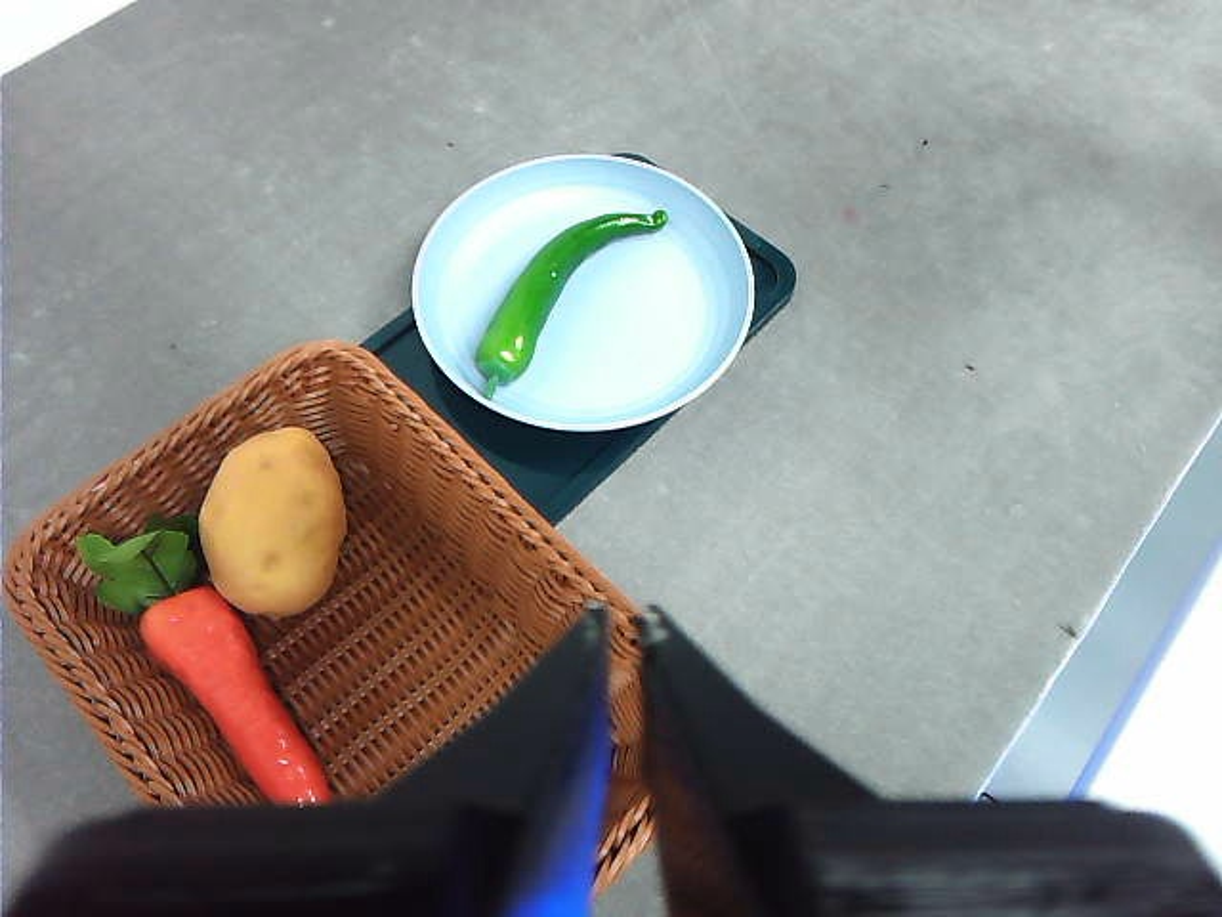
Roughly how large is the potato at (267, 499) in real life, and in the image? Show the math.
Physical size ≈ 8.7 cm
Edges: (253, 436), (293, 613)
Apparent size = √((293 − 253)² + (613 − 436)²) = 181 px
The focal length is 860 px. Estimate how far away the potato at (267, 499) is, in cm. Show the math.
Depth = focal length × physical size ÷ apparent size = 860 × 8.7 ÷ 181 = 41.3 cm
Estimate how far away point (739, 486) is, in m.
0.483
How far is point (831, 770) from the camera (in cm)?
8.4
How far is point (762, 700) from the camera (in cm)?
43.0
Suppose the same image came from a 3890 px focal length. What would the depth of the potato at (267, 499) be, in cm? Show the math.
Depth = focal length × physical size ÷ apparent size = 3890 × 8.7 ÷ 181 = 187.0 cm
